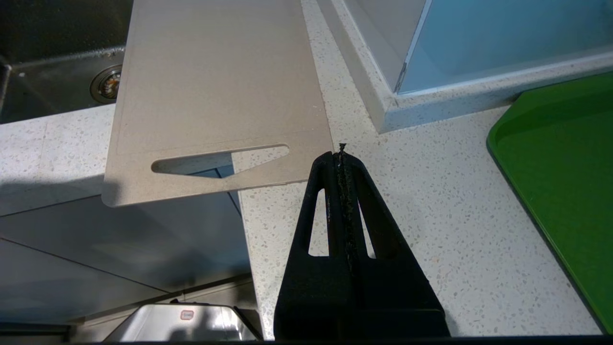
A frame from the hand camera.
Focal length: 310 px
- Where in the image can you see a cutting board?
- column 216, row 81
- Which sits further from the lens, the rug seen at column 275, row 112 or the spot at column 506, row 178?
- I can't answer that: there isn't a rug in the photo.
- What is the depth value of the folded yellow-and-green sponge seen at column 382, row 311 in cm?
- I can't answer that: there isn't a folded yellow-and-green sponge in the photo.
